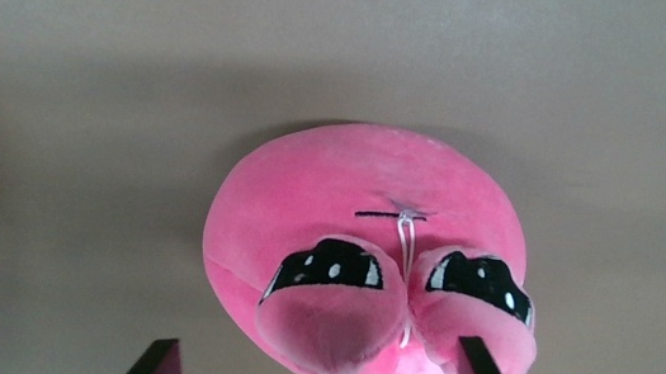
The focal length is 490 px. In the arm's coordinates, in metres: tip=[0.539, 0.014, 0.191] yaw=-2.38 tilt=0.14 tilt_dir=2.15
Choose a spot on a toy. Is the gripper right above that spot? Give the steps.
Toy: pixel (362, 247)
Where the gripper would land: (323, 315)
Offset right in the image ≈ 0.015 m
Offset up in the image ≈ 0.013 m
Image right, in the arm's axes = (cos(yaw), sin(yaw)) = (cos(-2.38), sin(-2.38)) = (-0.724, -0.690)
Image up, in the arm's axes = (-sin(yaw), cos(yaw)) = (0.690, -0.724)
Move = offset right × image right + offset up × image up = 0.015 × (-0.724, -0.690) + 0.013 × (0.690, -0.724) = (-0.002, -0.020) m
Goal = tip + move = (0.539, 0.014) + (-0.002, -0.020) = (0.537, -0.006) m
Distance to move = √((-0.002)² + (-0.020)²) = 0.02010 m
Lined up (within 0.02 m)? 0.02010 ≥ 0.02, so no
